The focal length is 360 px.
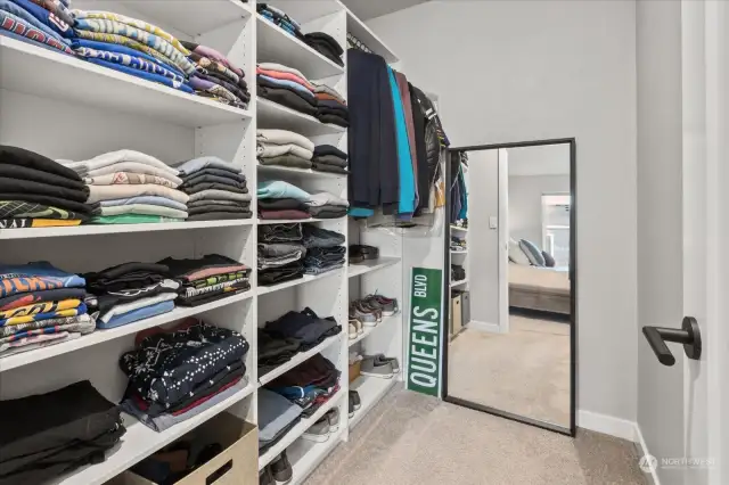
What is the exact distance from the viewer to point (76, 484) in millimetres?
873

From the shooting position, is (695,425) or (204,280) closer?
(695,425)

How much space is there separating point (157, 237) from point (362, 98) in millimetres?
1205

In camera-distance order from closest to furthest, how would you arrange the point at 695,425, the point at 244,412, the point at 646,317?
the point at 695,425, the point at 244,412, the point at 646,317

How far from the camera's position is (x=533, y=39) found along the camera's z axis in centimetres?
216

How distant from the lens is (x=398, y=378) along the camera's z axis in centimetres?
262

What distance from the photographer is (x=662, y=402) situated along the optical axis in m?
1.46

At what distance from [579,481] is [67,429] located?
77.9 inches

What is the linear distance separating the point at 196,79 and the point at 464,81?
5.78 feet

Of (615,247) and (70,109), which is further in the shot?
(615,247)

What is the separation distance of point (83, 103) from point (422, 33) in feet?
6.94

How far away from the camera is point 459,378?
244 cm

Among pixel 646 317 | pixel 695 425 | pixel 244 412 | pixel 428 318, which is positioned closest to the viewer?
pixel 695 425

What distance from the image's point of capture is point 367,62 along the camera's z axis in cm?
195

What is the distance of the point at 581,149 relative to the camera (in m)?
2.07

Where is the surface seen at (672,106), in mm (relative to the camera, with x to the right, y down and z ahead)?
(1066, -471, 1262)

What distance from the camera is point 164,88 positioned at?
1062 millimetres

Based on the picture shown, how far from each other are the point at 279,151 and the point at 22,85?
2.54 feet

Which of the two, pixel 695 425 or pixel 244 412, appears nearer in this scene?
pixel 695 425

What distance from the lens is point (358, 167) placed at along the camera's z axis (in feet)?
6.23

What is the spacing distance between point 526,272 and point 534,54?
1305 millimetres

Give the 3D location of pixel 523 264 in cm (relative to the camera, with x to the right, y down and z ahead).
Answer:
(98, 14, 224)

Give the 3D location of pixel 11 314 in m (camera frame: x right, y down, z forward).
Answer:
(-0.75, 0.15, 0.77)
